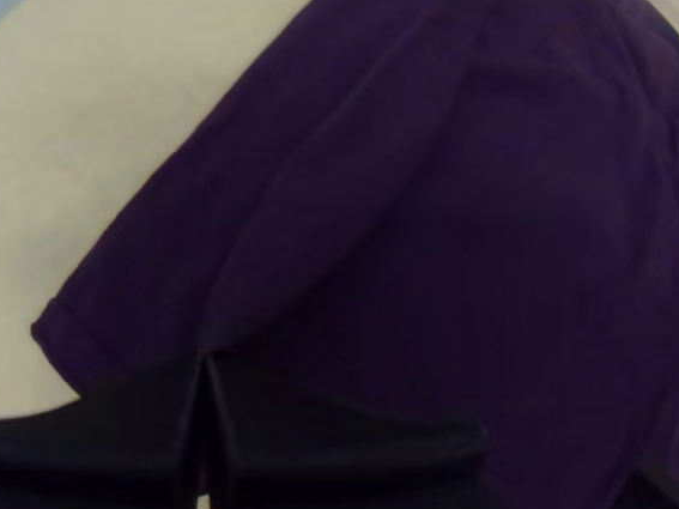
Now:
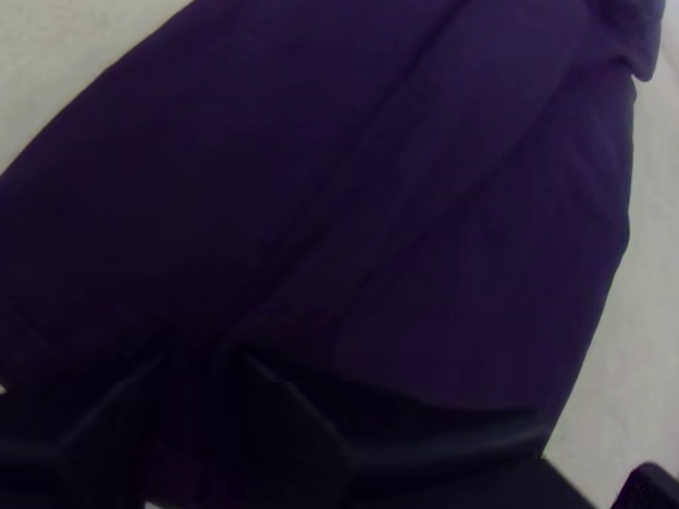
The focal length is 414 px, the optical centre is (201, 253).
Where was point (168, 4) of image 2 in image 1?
[206, 107]
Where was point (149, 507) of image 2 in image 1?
[201, 483]
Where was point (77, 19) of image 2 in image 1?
[141, 127]
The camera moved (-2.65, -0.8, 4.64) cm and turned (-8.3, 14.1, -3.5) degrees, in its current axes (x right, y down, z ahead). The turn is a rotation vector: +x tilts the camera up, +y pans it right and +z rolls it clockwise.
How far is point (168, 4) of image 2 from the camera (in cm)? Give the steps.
Match in image 1: (206, 107)
Lens distortion: too large to triangulate
Estimated depth ≈ 13.6 cm
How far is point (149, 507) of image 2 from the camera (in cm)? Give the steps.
Match in image 1: (201, 483)
Lens distortion: too large to triangulate
Estimated depth ≈ 10.8 cm
